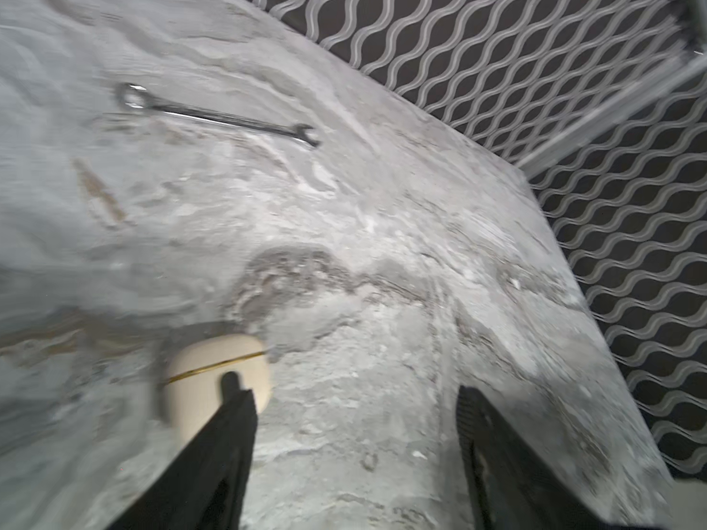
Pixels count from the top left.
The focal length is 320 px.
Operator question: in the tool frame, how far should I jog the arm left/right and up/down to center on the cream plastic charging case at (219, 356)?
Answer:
Left: 7.6 cm; down: 5.2 cm
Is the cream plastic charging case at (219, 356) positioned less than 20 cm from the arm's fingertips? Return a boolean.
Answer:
True
